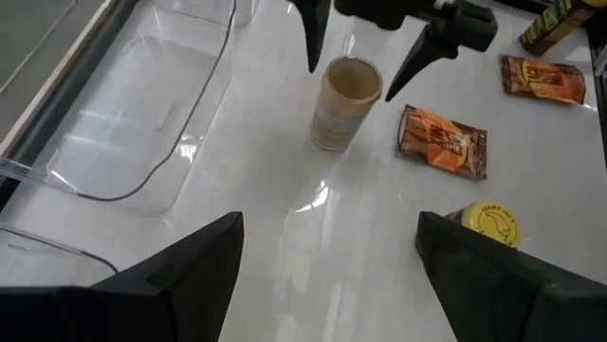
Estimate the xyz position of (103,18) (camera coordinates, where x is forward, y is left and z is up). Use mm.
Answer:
(408, 271, 208)

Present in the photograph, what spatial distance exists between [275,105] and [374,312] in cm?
27.6

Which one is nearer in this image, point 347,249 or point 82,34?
point 347,249

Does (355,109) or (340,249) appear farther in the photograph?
(340,249)

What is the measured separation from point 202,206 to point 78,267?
13.4 centimetres

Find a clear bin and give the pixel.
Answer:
(142, 123)

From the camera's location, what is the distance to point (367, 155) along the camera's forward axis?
1.309 ft

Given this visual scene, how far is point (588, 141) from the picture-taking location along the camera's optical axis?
17.92 inches

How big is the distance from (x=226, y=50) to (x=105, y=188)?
0.237 metres

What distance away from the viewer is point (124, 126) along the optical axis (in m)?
0.370

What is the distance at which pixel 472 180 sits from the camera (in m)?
0.406

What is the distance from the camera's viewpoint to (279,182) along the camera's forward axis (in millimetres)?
370

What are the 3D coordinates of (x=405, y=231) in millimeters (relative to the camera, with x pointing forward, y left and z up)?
(369, -120, -69)

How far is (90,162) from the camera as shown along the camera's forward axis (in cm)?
34.9

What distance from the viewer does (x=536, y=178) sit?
420mm

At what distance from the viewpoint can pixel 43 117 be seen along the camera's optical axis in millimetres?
350

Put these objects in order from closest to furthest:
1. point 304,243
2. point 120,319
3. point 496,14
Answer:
point 120,319 → point 304,243 → point 496,14

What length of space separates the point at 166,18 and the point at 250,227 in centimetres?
32.6
